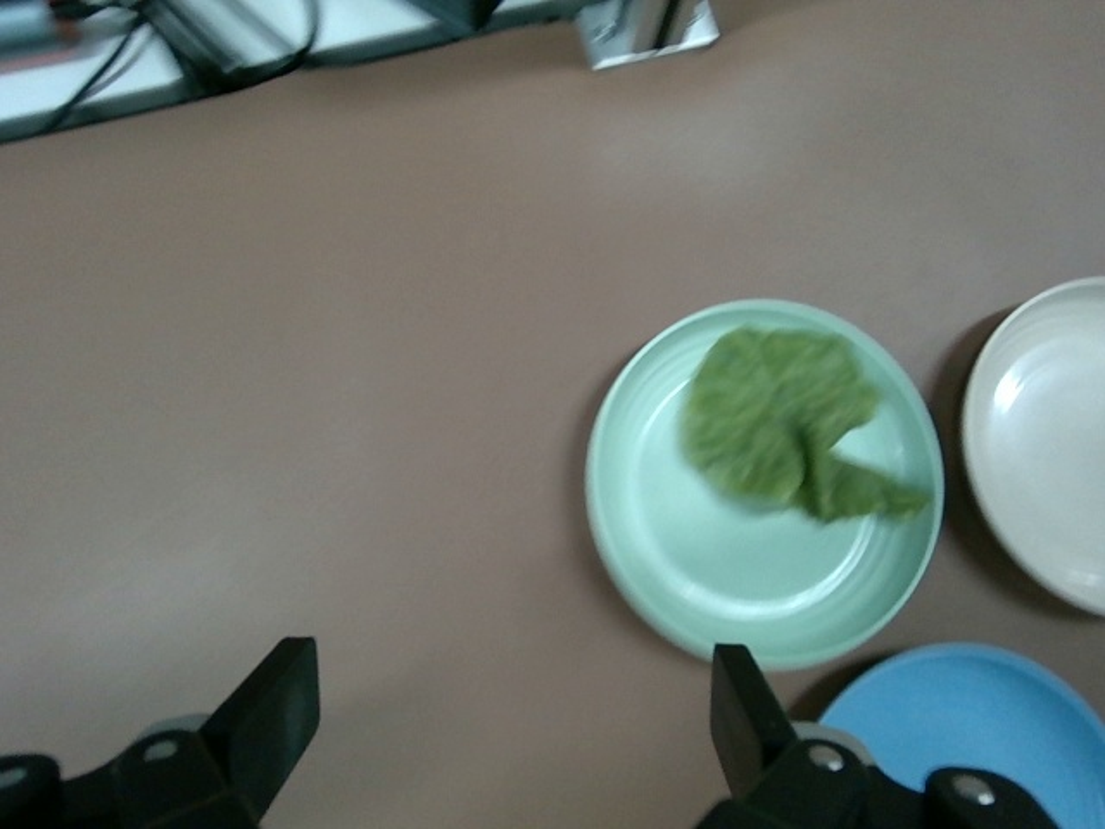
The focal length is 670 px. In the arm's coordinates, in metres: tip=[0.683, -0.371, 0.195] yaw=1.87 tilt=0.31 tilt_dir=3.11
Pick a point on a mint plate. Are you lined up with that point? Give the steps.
Mint plate: at (625, 520)
Where the gripper would land: (503, 612)
Offset right in the picture ≈ 0.067 m
Offset up in the picture ≈ 0.047 m
Picture right, in the arm's axes = (cos(yaw), sin(yaw)) = (cos(1.87), sin(1.87)) = (-0.295, 0.956)
Picture up, in the arm's axes = (-sin(yaw), cos(yaw)) = (-0.956, -0.295)
Move = offset right × picture right + offset up × picture up = 0.067 × (-0.295, 0.956) + 0.047 × (-0.956, -0.295) = (-0.065, 0.050) m
Target = tip + move = (0.683, -0.371) + (-0.065, 0.050) = (0.618, -0.321) m
Length of the move = √((-0.065)² + 0.050²) = 0.082 m
Lined up (within 0.02 m)? 0.082 ≥ 0.02, so no
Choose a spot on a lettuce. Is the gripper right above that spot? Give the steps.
Lettuce: at (772, 420)
Where the gripper would land: (503, 612)
Offset right in the picture ≈ 0.153 m
Offset up in the picture ≈ 0.103 m
Picture right, in the arm's axes = (cos(yaw), sin(yaw)) = (cos(1.87), sin(1.87)) = (-0.295, 0.956)
Picture up, in the arm's axes = (-sin(yaw), cos(yaw)) = (-0.956, -0.295)
Move = offset right × picture right + offset up × picture up = 0.153 × (-0.295, 0.956) + 0.103 × (-0.956, -0.295) = (-0.144, 0.116) m
Target = tip + move = (0.683, -0.371) + (-0.144, 0.116) = (0.539, -0.255) m
Length of the move = √((-0.144)² + 0.116²) = 0.185 m
Lined up (within 0.02 m)? 0.185 ≥ 0.02, so no
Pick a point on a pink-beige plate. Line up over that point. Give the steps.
Pink-beige plate: at (1045, 441)
Where the gripper would land: (503, 612)
Offset right in the picture ≈ 0.330 m
Offset up in the picture ≈ 0.093 m
Picture right, in the arm's axes = (cos(yaw), sin(yaw)) = (cos(1.87), sin(1.87)) = (-0.295, 0.956)
Picture up, in the arm's axes = (-sin(yaw), cos(yaw)) = (-0.956, -0.295)
Move = offset right × picture right + offset up × picture up = 0.330 × (-0.295, 0.956) + 0.093 × (-0.956, -0.295) = (-0.186, 0.288) m
Target = tip + move = (0.683, -0.371) + (-0.186, 0.288) = (0.497, -0.083) m
Length of the move = √((-0.186)² + 0.288²) = 0.343 m
Lined up before moving (within 0.02 m)? 0.343 ≥ 0.02, so no
